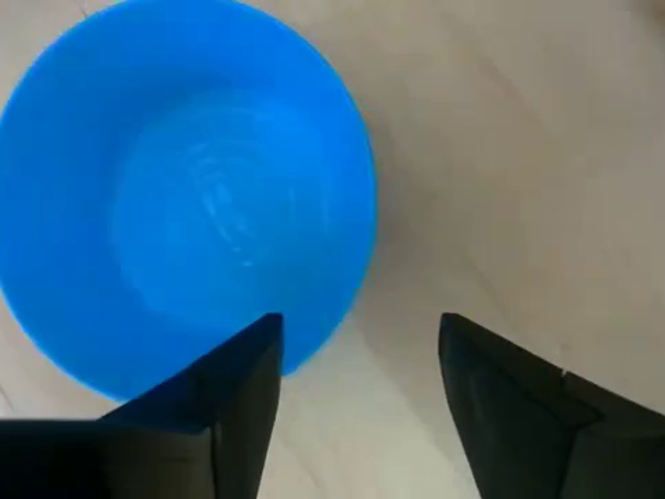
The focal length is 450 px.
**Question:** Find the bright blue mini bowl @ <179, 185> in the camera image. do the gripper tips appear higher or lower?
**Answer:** Lower.

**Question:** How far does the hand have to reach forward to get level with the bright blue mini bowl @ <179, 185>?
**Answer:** Around 0.072m.

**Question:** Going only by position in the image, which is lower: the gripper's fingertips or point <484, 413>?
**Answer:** Point <484, 413>.

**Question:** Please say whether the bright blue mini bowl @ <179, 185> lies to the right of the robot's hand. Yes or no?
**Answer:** No.

